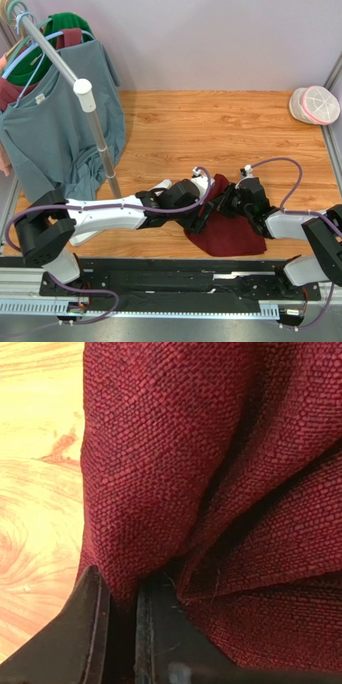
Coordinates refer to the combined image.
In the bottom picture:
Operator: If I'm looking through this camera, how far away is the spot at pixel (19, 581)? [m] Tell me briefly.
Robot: The camera sees the spot at pixel (19, 581) at a depth of 0.227 m.
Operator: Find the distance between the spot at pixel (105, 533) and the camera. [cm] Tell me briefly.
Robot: Relative to the camera, the spot at pixel (105, 533) sits at a depth of 11.3 cm.
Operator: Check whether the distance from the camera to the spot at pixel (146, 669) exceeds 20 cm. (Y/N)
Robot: N
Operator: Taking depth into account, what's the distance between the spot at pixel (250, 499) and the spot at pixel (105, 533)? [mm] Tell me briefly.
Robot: distance from the spot at pixel (250, 499) to the spot at pixel (105, 533) is roughly 32 mm
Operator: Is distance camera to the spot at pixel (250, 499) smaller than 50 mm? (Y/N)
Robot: N
